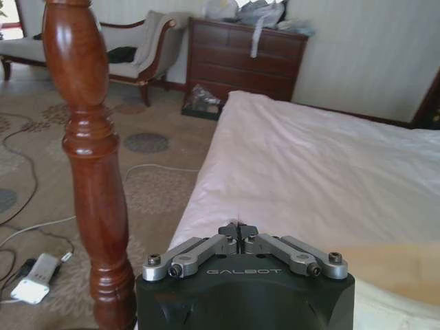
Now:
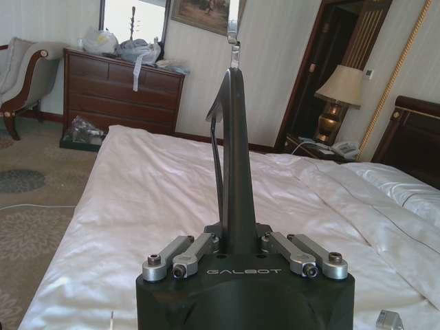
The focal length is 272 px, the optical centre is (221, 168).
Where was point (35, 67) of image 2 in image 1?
[165, 37]
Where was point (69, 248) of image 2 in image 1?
[195, 216]
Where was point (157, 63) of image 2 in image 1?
[278, 25]
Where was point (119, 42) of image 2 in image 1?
[239, 5]
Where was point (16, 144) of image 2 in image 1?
[147, 110]
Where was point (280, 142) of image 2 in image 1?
[421, 117]
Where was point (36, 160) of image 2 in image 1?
[162, 125]
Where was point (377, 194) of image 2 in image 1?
out of view
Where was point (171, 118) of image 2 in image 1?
[288, 86]
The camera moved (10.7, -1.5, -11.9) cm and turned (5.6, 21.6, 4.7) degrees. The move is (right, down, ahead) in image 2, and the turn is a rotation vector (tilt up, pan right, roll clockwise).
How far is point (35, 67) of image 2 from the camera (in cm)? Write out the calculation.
Same point in image 1: (165, 37)
Lens distortion: small
Without the rotation = (165, 37) rotated by (-5.6, -21.6, -4.7) degrees = (37, 59)
Disparity in y = 59 - 67 = -8 px, too small to triangulate
Depth by eye ≈ 231.8 cm
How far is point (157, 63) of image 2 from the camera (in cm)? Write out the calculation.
Same point in image 1: (278, 25)
Lens distortion: small
Without the rotation = (278, 25) rotated by (-5.6, -21.6, -4.7) degrees = (164, 58)
Disparity in x = 164 - 157 = 7 px, too small to triangulate
Depth by eye ≈ 289.5 cm
